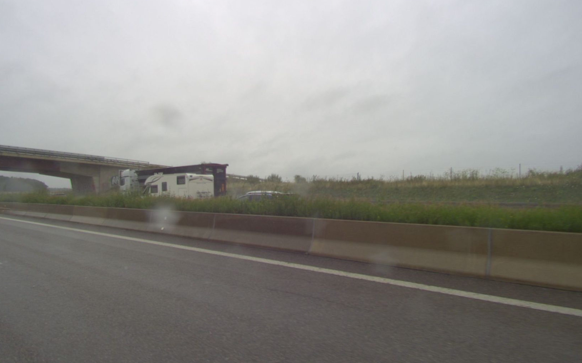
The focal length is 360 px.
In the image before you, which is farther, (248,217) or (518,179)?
(518,179)

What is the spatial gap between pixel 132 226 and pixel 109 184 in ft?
201

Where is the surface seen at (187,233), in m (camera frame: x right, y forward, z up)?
(-3.29, 11.04, -1.60)

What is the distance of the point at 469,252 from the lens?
20.8 feet

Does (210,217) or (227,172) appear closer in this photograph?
(210,217)

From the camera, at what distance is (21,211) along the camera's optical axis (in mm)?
21628

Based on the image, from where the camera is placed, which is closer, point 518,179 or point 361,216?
point 361,216

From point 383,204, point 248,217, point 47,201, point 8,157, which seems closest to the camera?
point 383,204

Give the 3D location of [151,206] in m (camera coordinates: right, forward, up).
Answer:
(-5.25, 13.07, -0.92)

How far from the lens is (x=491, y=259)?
20.0 feet

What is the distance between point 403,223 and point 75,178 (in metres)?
69.4

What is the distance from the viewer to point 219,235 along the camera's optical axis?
10135mm

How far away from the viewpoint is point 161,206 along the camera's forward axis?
13097 mm

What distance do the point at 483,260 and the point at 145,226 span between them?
1066 centimetres

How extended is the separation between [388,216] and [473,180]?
24241 millimetres

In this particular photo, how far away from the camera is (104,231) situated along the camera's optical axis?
14.1 m

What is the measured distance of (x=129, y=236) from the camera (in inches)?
492

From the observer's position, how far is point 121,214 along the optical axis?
13785mm

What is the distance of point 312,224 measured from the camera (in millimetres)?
8292

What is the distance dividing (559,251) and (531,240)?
36cm

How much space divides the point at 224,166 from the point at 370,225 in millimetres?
20952

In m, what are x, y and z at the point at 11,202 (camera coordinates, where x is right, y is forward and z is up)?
(-20.12, 24.40, -1.51)

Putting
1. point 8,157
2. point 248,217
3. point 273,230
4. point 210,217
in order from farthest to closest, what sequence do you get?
point 8,157, point 210,217, point 248,217, point 273,230
